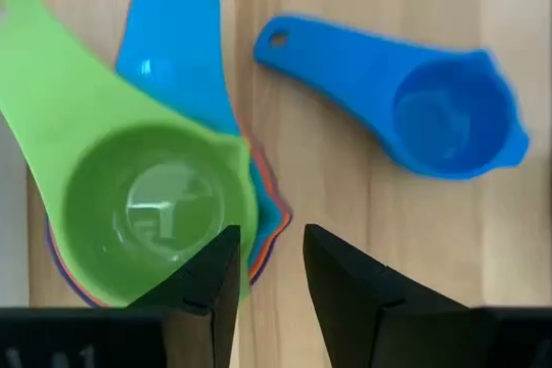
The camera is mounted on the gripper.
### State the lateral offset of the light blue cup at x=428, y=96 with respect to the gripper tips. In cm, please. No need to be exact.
I'd say 9cm right.

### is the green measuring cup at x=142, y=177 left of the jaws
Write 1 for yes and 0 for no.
1

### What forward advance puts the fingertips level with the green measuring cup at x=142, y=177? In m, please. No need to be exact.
0.04m from the fingertips.

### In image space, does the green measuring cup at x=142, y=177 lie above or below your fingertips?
The green measuring cup at x=142, y=177 appears above the fingertips in the photo.

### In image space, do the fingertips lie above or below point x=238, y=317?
In the photo, the fingertips are above point x=238, y=317.

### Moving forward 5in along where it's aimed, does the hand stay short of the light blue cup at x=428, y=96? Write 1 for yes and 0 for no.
0

